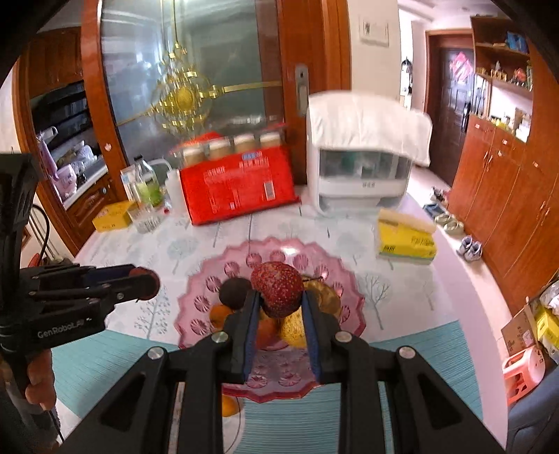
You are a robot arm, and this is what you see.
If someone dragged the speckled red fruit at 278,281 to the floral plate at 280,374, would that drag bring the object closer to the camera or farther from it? farther
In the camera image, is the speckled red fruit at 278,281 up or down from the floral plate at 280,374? up
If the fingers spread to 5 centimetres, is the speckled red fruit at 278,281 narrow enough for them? yes
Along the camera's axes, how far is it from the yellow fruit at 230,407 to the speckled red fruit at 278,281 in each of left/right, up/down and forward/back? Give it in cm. 6.6 centimetres to the right, 20.1 centimetres up and 9.8 centimetres back
